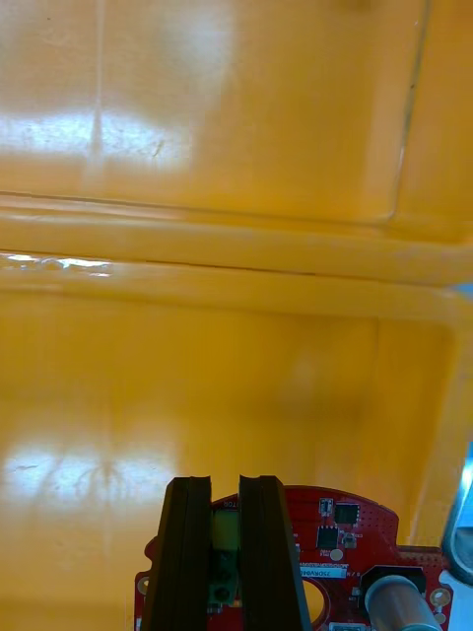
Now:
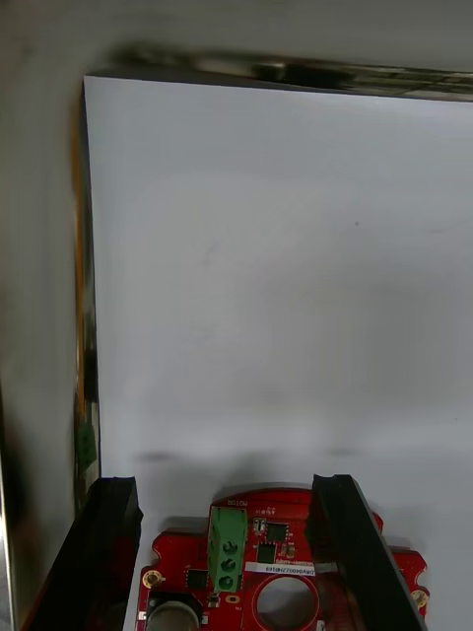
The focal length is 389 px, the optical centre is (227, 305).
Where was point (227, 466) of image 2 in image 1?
out of view
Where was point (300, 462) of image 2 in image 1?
out of view
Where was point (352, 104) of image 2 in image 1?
out of view
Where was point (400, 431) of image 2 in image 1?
out of view
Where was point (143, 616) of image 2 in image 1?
out of view
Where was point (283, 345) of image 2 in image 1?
out of view
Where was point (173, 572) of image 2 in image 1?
out of view
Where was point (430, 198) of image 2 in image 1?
out of view
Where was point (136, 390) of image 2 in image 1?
out of view
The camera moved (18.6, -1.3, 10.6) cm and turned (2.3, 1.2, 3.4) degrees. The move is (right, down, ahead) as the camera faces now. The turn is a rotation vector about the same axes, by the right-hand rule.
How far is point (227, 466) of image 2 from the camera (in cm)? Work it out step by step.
In image 1: out of view, so can't triangulate
Depth by eye ≈ 11.6 cm
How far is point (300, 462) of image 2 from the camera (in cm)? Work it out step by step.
In image 1: out of view, so can't triangulate
Depth by eye ≈ 11.7 cm
